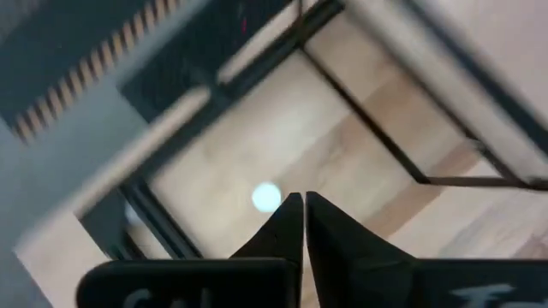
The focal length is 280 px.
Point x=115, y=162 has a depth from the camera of 32 centimetres.
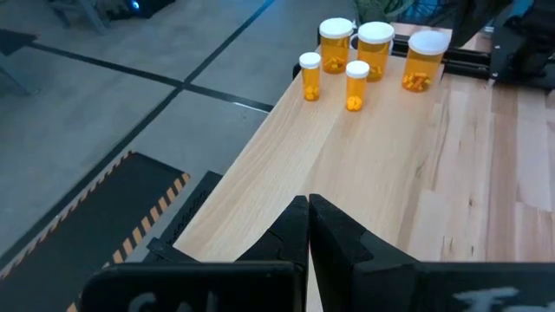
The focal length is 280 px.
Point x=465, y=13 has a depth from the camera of 30 centimetres.
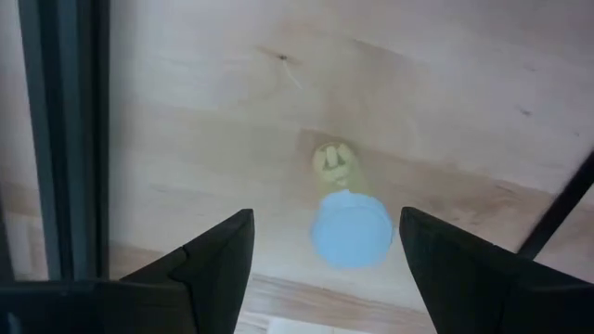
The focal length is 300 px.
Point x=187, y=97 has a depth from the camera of 14 centimetres.
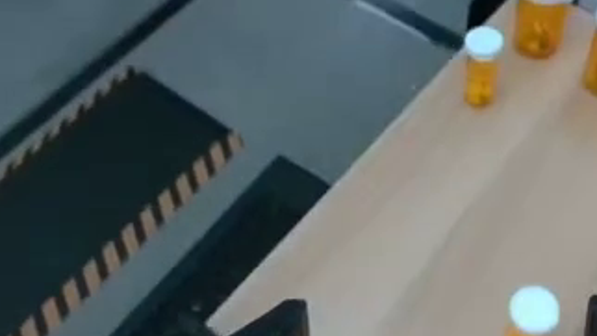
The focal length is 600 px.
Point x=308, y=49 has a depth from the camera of 190 centimetres.
